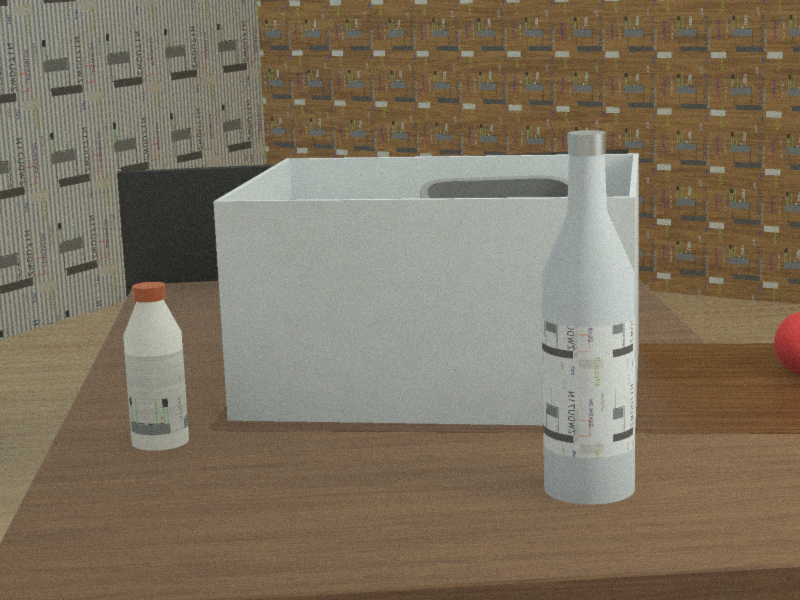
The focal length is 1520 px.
> Which is closer to the camera if you compare pixel (x=681, y=68) and pixel (x=604, y=362)?
Pixel (x=604, y=362) is the nearer one.
> Which is closer to the camera if you compare pixel (x=271, y=6) and the bottle near (x=588, y=342)?
The bottle near (x=588, y=342) is the nearer one.
> Which is closer to the camera if you compare pixel (x=615, y=61) and pixel (x=520, y=281)?
Pixel (x=520, y=281) is the nearer one.
> Which is closer to the camera if you compare pixel (x=518, y=419) and pixel (x=49, y=249)?
Pixel (x=518, y=419) is the nearer one.
> Distance between the bottle near (x=588, y=342) and pixel (x=49, y=249) please
Answer in meters.
~3.82 m
> what's the real distance pixel (x=520, y=281) to pixel (x=518, y=419)
Answer in meters.
Straight line: 0.14 m.
> Can you measure pixel (x=681, y=68) to pixel (x=271, y=6) (meters)?
About 1.61 m apart.
> Please determine how far apart pixel (x=615, y=61) and pixel (x=604, y=362) are. Answer in meters.
3.80 m or so.
